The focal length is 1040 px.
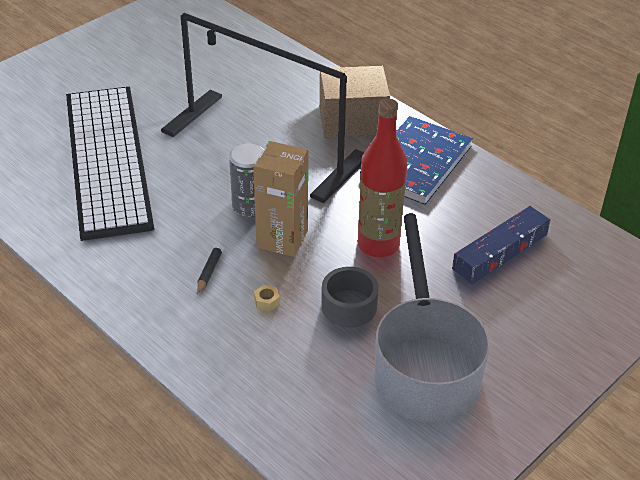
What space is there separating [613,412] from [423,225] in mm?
1144

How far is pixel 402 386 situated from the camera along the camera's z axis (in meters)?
1.527

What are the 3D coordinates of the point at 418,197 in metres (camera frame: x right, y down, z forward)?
(0.181, -0.078, 1.922)

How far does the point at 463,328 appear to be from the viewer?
1631 millimetres

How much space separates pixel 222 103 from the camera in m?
2.140

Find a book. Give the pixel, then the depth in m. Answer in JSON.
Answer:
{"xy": [429, 156], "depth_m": 1.993}

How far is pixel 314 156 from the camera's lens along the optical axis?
202.0 cm

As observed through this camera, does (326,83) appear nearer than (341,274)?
No

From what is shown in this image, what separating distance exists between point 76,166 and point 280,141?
0.394m

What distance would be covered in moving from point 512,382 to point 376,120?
0.647 metres

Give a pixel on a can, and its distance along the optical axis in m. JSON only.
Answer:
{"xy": [243, 177], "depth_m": 1.825}

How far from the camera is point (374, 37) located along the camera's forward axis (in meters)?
4.022

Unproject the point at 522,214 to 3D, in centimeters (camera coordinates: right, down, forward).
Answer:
(35.8, -4.5, 184.9)

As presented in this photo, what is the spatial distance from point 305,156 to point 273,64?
57.1cm

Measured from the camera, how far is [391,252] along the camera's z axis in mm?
1822

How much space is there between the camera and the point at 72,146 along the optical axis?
6.594ft

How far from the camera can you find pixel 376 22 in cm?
410.0

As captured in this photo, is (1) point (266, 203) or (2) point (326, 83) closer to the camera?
(1) point (266, 203)

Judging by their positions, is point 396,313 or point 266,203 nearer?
point 396,313
